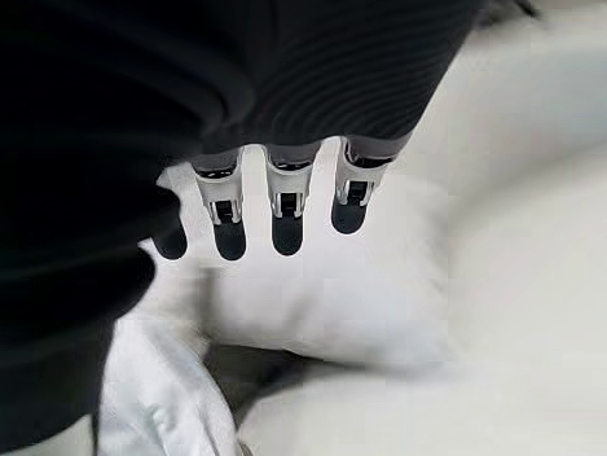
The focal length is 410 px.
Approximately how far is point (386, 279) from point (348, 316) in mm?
61

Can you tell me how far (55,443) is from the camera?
0.070 metres

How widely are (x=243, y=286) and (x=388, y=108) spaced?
394 mm

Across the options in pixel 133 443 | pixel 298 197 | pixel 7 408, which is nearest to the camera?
pixel 7 408

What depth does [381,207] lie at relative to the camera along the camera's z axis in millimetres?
540

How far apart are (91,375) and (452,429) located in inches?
15.15

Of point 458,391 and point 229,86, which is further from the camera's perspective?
point 458,391

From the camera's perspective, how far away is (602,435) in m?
0.315

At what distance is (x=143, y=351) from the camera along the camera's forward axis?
0.390 meters

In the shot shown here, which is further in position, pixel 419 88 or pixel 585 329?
pixel 585 329

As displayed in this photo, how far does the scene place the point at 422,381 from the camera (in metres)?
0.442

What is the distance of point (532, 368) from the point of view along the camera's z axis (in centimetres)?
40.0

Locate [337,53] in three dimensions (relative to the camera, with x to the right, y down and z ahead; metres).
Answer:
(0.005, -0.029, 0.075)

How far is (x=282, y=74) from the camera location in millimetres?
75

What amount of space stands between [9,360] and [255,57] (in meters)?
0.060

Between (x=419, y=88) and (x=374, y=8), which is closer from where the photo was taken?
(x=374, y=8)

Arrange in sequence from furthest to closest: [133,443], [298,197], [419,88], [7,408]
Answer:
[133,443]
[298,197]
[419,88]
[7,408]

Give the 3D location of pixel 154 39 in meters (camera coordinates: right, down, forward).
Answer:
(-0.018, -0.022, 0.051)

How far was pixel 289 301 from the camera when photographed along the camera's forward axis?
460 millimetres

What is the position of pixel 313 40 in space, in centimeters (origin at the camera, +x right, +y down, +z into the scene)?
(0.1, -3.0, 7.1)

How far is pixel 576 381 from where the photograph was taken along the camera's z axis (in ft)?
1.201

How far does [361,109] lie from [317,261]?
0.393 meters
